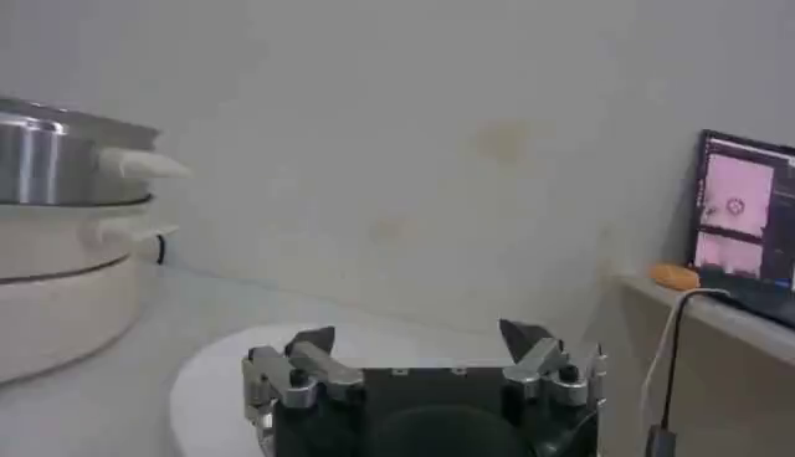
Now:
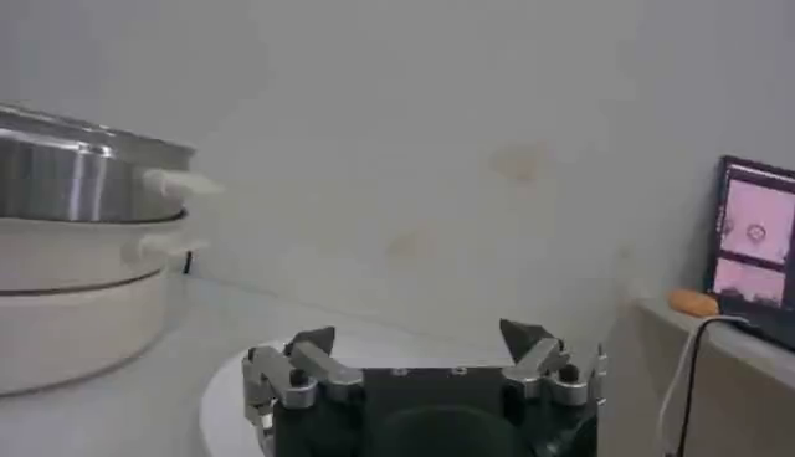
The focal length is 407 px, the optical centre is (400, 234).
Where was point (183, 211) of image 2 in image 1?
[149, 195]
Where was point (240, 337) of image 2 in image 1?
[216, 325]
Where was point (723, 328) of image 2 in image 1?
[704, 300]
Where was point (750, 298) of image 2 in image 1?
[730, 270]
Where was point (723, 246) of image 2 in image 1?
[703, 220]
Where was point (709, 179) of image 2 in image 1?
[689, 154]
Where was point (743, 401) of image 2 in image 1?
[724, 370]
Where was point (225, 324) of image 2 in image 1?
[202, 313]
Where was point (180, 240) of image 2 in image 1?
[145, 224]
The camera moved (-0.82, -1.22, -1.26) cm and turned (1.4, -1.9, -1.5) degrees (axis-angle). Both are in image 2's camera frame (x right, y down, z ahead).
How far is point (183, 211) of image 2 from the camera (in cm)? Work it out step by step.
Same point in image 1: (149, 195)
Lens distortion: small
With the camera's turn undone = (149, 195) rotated by (-1.4, 1.9, 1.5) degrees = (169, 199)
Parallax in x = 169 - 183 = -14 px
Pixels from centre = 169 - 400 = -231 px
Depth = (focal length × move right - pixels from centre × move ahead) / parallax = (407 × (-0.82) - (-231) × (-1.26)) / (-14) = (-333.74 - 291.06) / (-14) = -624.8 / (-14) = 44.6 cm
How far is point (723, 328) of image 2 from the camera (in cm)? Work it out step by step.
Same point in image 1: (704, 300)
Lens distortion: small
With the camera's turn undone = (704, 300) rotated by (-1.4, 1.9, 1.5) degrees = (725, 320)
Parallax in y = 320 - 328 = -8 px, too small to triangulate
Estimated depth ≈ 48.9 cm
